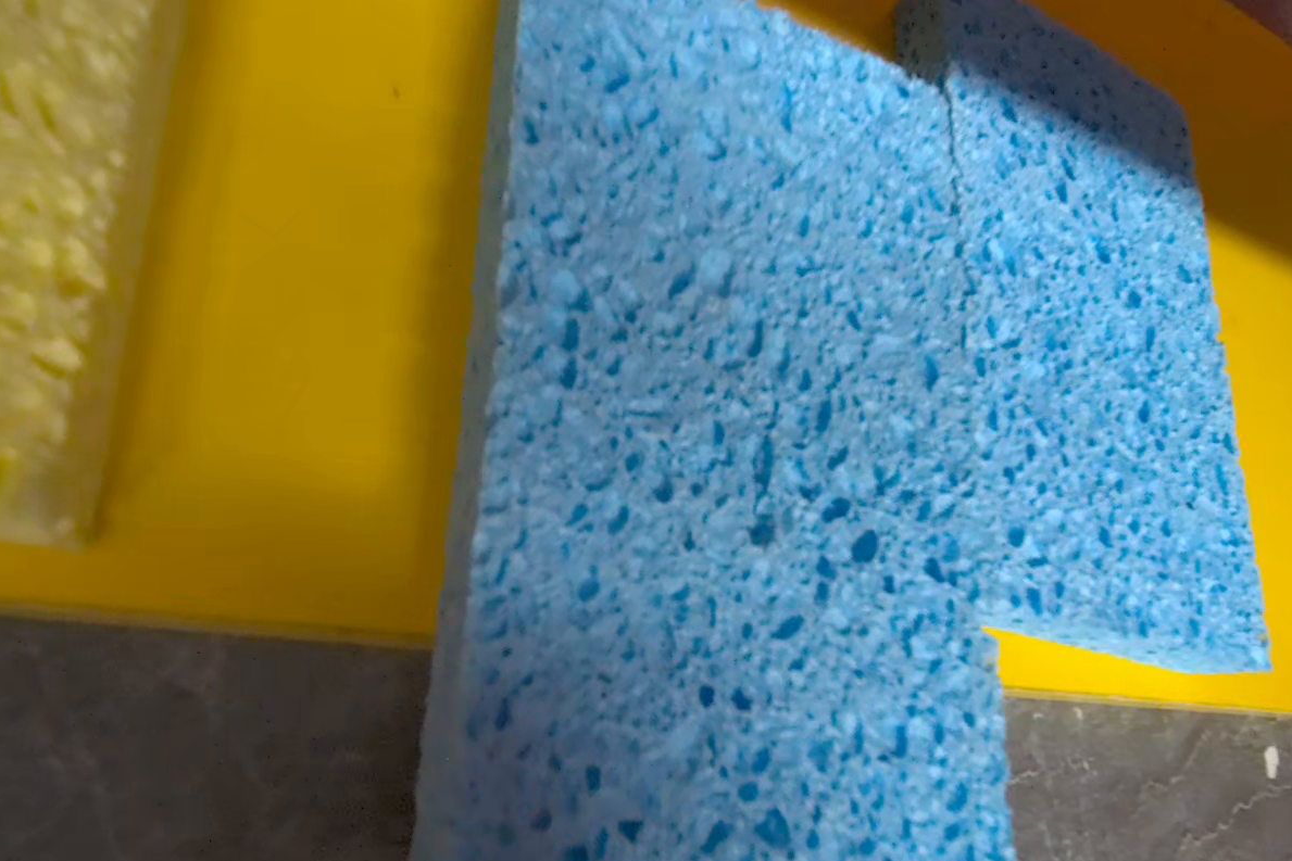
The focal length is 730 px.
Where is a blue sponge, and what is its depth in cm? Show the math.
Position in the image: (1112, 559)
Edges: (1037, 12), (1128, 657)
Size in pixels = √((1128 − 1037)² + (657 − 12)²) = 651 px
Physical size ≈ 12.0 cm
Distance from the camera = focal length × physical size / size in pixels = 730 × 12.0 / 651 = 13.5 cm
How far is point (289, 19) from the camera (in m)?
0.10
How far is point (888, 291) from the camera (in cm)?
11.0
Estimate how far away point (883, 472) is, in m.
0.10
